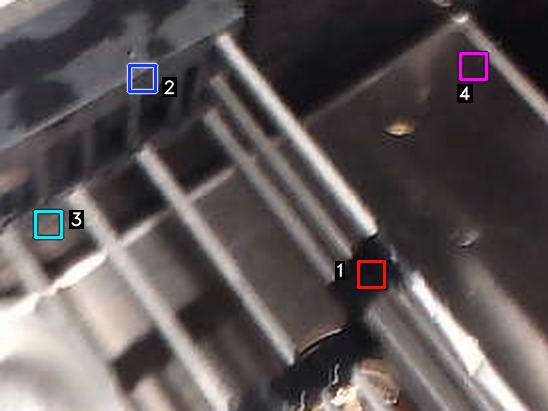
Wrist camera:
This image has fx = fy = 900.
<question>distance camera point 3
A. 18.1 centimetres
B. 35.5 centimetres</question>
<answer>B.</answer>
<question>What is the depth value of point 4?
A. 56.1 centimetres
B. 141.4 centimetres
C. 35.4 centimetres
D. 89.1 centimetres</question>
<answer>A.</answer>
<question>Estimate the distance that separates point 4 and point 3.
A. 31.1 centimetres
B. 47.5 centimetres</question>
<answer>A.</answer>
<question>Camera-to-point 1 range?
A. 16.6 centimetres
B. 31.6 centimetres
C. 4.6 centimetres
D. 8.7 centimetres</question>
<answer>B.</answer>
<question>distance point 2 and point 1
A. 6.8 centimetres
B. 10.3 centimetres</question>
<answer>B.</answer>
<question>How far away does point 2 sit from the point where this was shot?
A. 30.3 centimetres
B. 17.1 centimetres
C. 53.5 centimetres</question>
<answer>A.</answer>
